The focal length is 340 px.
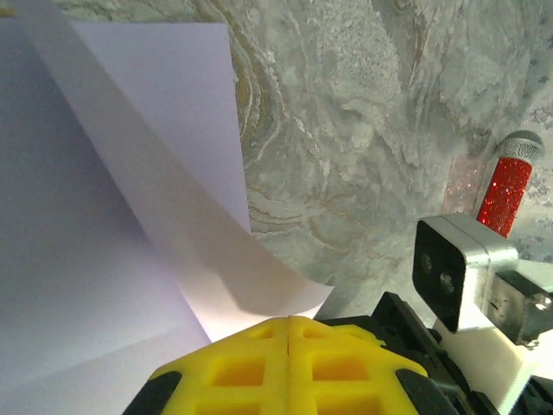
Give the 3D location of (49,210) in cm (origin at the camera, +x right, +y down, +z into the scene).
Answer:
(-6.2, 0.1, 9.0)

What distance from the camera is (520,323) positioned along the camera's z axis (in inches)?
4.80

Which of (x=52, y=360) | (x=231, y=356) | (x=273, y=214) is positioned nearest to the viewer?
(x=231, y=356)

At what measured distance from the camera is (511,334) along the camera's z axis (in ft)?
0.415

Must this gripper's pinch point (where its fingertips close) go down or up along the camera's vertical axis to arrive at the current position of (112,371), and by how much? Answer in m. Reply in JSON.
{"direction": "down", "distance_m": 0.020}

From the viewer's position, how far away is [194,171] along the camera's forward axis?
4.74 inches

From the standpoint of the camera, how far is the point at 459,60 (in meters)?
0.285

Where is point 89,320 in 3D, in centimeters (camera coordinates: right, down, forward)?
(-5.9, 3.5, 10.4)

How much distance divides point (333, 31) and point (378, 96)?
0.057 m

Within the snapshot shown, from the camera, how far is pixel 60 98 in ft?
0.284

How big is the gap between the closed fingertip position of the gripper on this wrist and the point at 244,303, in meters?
0.063

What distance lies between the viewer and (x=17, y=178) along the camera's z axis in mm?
83

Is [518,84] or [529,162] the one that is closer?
[529,162]

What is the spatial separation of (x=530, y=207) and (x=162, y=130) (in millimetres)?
662

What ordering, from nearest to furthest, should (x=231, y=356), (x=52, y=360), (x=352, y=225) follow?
(x=231, y=356), (x=52, y=360), (x=352, y=225)

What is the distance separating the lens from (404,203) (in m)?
0.263

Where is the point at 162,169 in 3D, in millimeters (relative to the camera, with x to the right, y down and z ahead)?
(-37, -12, 106)

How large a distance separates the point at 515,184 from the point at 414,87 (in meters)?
0.270

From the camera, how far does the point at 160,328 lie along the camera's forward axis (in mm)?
123

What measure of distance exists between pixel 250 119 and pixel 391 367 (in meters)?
0.101

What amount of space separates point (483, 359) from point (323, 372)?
11.7 centimetres

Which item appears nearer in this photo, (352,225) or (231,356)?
(231,356)

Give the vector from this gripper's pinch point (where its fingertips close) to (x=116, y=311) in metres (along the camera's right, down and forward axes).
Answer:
(-0.055, -0.001, 0.017)

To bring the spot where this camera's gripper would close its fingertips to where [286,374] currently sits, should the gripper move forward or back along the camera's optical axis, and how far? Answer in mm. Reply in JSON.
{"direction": "back", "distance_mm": 30}

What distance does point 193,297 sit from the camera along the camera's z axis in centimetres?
13.0

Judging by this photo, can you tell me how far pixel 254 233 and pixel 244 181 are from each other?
0.97 inches

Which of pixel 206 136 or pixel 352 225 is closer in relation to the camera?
pixel 206 136
